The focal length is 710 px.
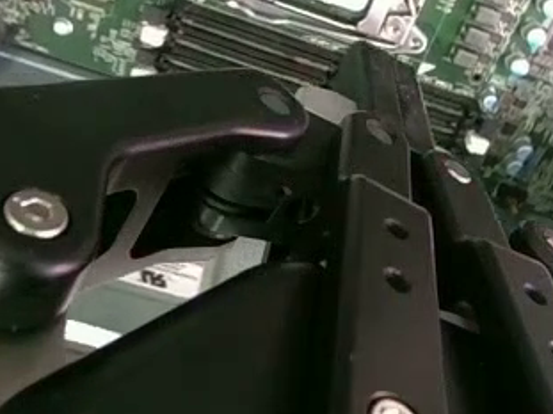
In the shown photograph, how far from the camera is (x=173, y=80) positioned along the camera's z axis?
10.7 cm

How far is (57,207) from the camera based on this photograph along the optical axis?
7.8cm

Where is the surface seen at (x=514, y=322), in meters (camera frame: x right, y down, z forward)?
(0.030, 0.014, 0.089)

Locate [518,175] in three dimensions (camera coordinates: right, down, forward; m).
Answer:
(0.117, -0.016, 0.335)

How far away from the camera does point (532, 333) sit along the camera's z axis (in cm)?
8.7

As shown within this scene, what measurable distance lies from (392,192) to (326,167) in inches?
0.59

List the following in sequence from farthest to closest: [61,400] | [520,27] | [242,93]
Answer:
1. [520,27]
2. [242,93]
3. [61,400]

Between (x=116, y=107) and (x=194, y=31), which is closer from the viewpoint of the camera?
(x=116, y=107)

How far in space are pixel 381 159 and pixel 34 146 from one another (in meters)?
0.05

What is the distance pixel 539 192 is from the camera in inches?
13.41

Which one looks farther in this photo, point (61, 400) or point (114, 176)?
point (114, 176)

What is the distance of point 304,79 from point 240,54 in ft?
0.10

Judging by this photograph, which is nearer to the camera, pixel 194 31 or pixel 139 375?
pixel 139 375

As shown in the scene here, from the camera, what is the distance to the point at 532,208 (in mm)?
346

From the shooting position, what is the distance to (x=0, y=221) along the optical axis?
0.240 feet

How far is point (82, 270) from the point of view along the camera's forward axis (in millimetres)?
76

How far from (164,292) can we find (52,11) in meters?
0.15

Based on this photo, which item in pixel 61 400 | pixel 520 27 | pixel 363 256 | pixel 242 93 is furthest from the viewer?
pixel 520 27

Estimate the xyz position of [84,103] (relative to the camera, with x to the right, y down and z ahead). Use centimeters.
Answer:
(-2.5, -1.4, 9.4)

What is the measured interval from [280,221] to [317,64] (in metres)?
0.20

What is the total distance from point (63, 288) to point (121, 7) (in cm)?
24.9

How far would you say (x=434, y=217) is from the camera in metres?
0.12

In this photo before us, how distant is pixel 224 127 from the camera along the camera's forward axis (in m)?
0.10
